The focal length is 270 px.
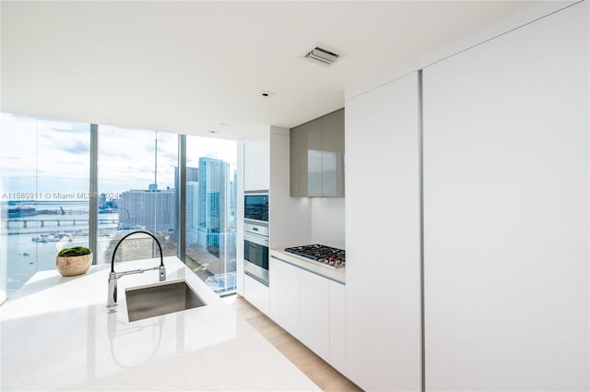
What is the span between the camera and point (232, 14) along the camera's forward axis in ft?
4.37

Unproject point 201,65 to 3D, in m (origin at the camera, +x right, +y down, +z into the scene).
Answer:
(-0.64, -0.89, 1.84)

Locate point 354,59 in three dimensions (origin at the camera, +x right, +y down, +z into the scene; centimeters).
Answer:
(39, -89, 177)

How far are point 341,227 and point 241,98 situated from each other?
174cm

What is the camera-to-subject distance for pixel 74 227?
330 cm

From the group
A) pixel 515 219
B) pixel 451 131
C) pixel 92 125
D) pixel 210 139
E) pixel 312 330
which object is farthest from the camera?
pixel 210 139

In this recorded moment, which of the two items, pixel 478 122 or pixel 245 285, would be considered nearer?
pixel 478 122

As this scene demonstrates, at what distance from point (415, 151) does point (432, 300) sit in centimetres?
92

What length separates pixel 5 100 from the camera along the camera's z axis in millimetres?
2363

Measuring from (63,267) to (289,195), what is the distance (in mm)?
2321

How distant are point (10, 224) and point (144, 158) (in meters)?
1.53

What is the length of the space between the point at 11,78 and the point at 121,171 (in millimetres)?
1653

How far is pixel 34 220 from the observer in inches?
122

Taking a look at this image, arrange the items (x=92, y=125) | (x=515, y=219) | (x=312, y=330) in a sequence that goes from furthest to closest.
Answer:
(x=92, y=125) → (x=312, y=330) → (x=515, y=219)

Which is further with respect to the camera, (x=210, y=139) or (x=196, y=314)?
(x=210, y=139)

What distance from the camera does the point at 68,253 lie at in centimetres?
205

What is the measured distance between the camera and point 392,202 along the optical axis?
1.87 m

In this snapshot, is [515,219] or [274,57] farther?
[274,57]

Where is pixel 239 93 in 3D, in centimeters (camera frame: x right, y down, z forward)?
(-48, -89, 234)

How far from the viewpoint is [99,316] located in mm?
1390

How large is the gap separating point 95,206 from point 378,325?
3.56 m

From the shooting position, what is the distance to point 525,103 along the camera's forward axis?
4.17ft

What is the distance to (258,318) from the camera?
3473mm
